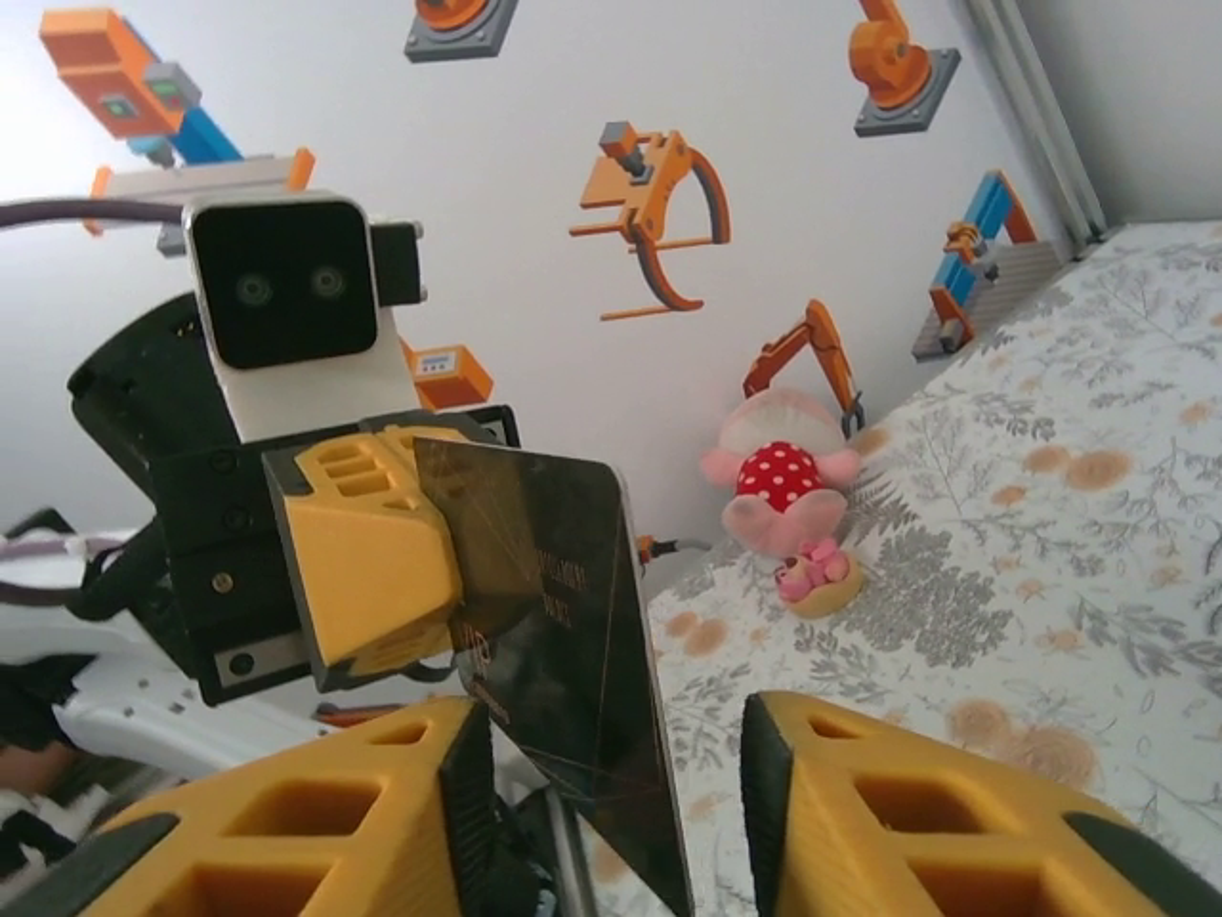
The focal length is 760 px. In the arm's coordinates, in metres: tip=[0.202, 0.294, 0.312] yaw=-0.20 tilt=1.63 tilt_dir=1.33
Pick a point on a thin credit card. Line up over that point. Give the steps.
Thin credit card: pixel (548, 629)
Going straight down, the gripper lands at: (617, 731)
Offset right in the picture ≈ -0.005 m
Offset up in the picture ≈ 0.015 m
Picture right, in the arm's axes = (cos(yaw), sin(yaw)) = (cos(-0.20), sin(-0.20)) = (0.980, -0.199)
Picture up, in the arm's axes = (-sin(yaw), cos(yaw)) = (0.199, 0.980)
Move = offset right * picture right + offset up * picture up = -0.005 * (0.980, -0.199) + 0.015 * (0.199, 0.980) = (-0.002, 0.016) m
Target = tip + move = (0.202, 0.294) + (-0.002, 0.016) = (0.200, 0.310) m
Length of the move = sqrt((-0.002)^2 + 0.016^2) = 0.016 m
Lined up before the move (within 0.02 m)? 0.016 < 0.02, so yes
